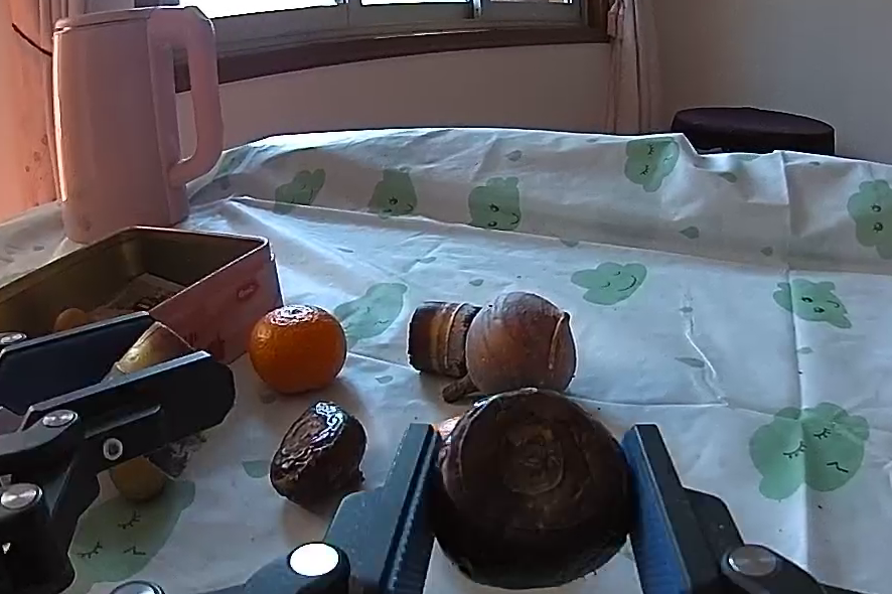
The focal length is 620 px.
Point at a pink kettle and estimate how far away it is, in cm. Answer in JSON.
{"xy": [125, 172], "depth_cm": 47.4}
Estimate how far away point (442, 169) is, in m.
0.497
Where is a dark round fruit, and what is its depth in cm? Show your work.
Pixel: (533, 480)
Opposite edges: (434, 488), (630, 488)
Apparent size = 630 - 434 = 196 px
Actual size ~ 3.4 cm
Depth = focal length * actual size / apparent size = 620 * 3.4 / 196 = 10.8 cm
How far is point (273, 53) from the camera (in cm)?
129.4
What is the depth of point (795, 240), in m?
0.396
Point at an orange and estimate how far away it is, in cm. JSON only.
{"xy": [298, 344], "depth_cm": 25.8}
